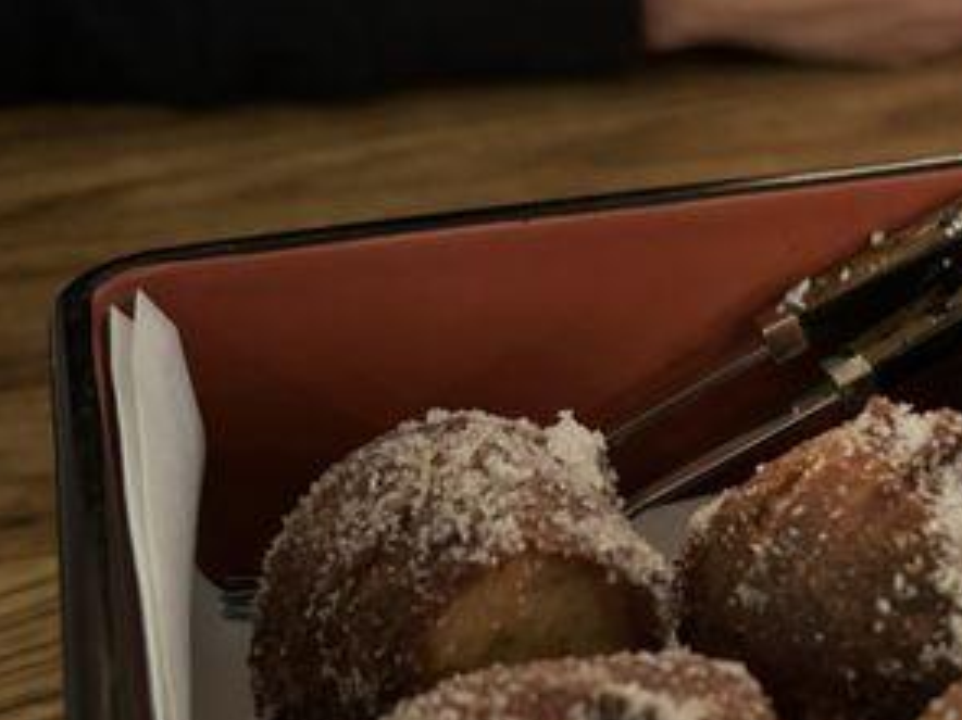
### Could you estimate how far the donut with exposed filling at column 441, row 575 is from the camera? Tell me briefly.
Measured from the camera, the donut with exposed filling at column 441, row 575 is 28.5cm away.

